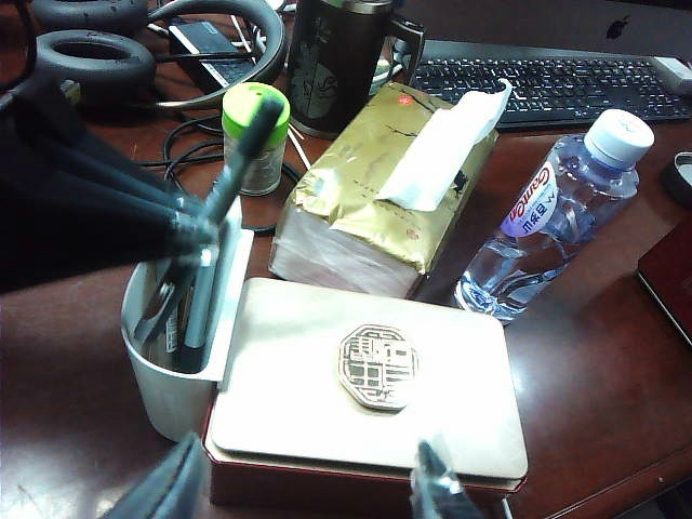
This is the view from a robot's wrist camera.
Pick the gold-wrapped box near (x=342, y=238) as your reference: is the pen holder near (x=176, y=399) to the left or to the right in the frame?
Left.
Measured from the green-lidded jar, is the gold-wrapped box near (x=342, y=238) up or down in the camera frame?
Down.
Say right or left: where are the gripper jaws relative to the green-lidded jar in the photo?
Right.
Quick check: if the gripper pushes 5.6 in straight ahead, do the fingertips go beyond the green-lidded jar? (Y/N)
N.
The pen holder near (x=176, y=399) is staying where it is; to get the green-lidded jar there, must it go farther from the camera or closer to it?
Closer.
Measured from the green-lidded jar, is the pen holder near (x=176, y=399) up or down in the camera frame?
Down.
